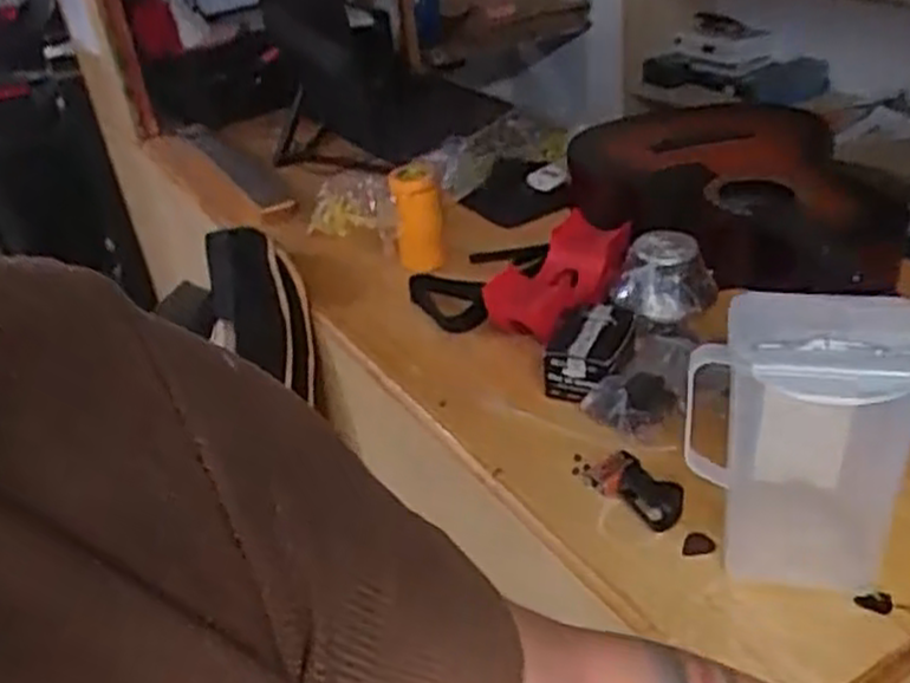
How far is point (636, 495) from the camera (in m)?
0.779
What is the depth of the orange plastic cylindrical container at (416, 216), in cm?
112.0
